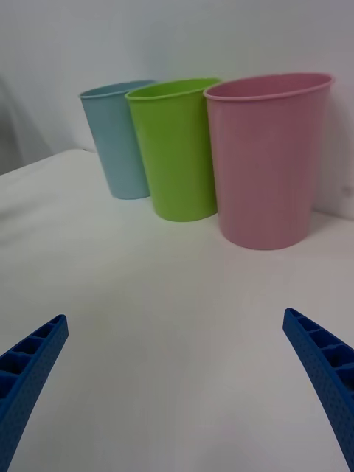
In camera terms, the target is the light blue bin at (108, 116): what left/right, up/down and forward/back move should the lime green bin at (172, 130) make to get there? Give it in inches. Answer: Left by 4.8 inches / up by 2.4 inches / forward by 3.8 inches
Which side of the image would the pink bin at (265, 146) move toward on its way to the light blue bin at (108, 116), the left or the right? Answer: Left
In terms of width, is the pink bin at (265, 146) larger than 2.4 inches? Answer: Yes
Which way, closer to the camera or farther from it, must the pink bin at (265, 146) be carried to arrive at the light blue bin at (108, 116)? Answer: Farther
